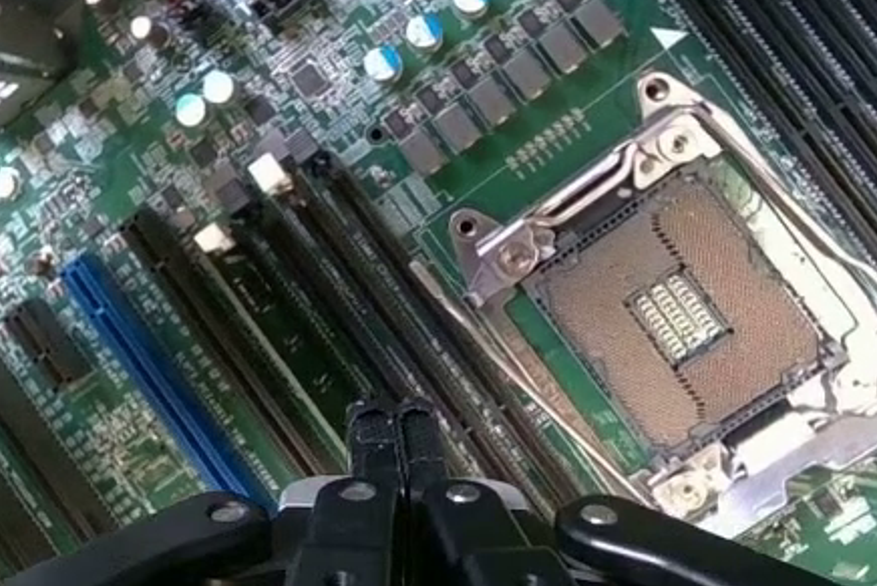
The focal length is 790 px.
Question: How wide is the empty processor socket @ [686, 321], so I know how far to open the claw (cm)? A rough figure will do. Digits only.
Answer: 5

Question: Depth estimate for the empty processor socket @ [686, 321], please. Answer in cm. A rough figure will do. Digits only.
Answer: 19

